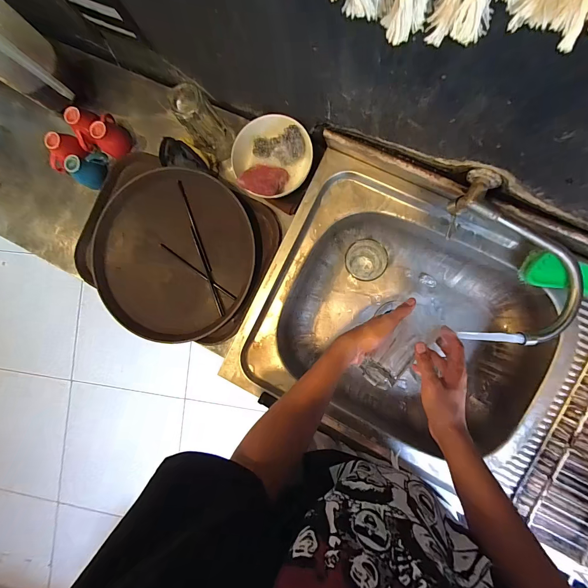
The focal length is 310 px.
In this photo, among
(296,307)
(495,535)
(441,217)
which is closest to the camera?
(495,535)

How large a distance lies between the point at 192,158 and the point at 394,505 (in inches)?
25.02

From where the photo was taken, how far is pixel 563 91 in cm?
28.6

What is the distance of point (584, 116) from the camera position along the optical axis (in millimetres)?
299

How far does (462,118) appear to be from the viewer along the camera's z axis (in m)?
0.371

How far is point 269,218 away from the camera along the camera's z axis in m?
0.631

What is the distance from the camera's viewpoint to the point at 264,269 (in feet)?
2.030

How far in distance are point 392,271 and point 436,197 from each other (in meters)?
0.192

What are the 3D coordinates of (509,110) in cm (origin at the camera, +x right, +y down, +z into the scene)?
(22.6, -19.3, 33.1)

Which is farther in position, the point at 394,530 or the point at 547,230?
the point at 547,230

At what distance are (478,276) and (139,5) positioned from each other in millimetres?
762

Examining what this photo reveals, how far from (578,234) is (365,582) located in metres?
0.532

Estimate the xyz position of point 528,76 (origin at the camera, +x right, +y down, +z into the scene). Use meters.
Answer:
(0.215, -0.200, 0.290)

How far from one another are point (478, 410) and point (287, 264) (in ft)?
1.634

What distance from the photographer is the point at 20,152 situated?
81.3 cm

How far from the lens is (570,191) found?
407mm

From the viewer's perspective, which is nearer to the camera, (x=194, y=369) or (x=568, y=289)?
(x=568, y=289)

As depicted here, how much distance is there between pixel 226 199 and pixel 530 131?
0.470 metres

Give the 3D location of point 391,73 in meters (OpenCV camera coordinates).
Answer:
(0.112, -0.252, 0.360)

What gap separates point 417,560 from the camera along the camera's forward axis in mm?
261

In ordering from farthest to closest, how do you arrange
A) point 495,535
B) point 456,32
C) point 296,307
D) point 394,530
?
point 296,307 → point 495,535 → point 394,530 → point 456,32

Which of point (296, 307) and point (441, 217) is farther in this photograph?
point (296, 307)

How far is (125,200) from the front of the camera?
67.4 cm
